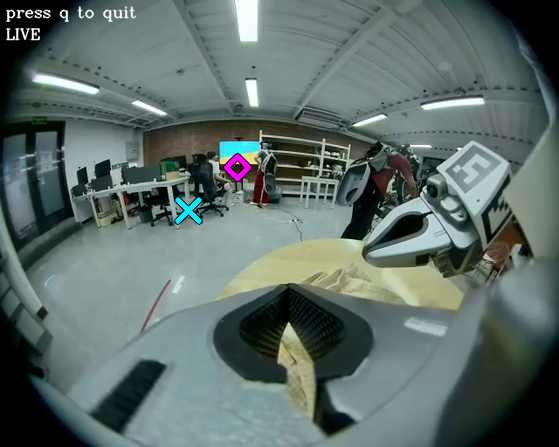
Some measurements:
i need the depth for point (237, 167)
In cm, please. 404 centimetres
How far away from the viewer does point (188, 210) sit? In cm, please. 218 centimetres
